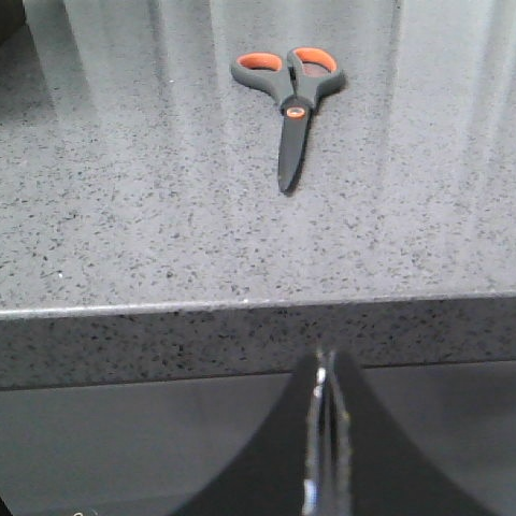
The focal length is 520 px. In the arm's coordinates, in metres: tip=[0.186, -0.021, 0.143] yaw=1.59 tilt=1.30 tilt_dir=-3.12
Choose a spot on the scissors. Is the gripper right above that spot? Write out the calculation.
Scissors: pixel (287, 90)
Where the gripper would land: (332, 492)
Error right in the image ≈ -0.021 m
Error up in the image ≈ 0.263 m
Image right, in the arm's axes = (cos(yaw), sin(yaw)) = (cos(1.59), sin(1.59)) = (-0.019, 1.000)
Image up, in the arm's axes = (-sin(yaw), cos(yaw)) = (-1.000, -0.019)
Move = error right · image right + error up · image up = -0.021 · (-0.019, 1.000) + 0.263 · (-1.000, -0.019) = (-0.263, -0.026) m
Target = tip + move = (0.186, -0.021) + (-0.263, -0.026) = (-0.077, -0.047) m
Length of the move = √((-0.263)² + (-0.026)²) = 0.264 m
Lined up (within 0.02 m)? 0.264 ≥ 0.02, so no
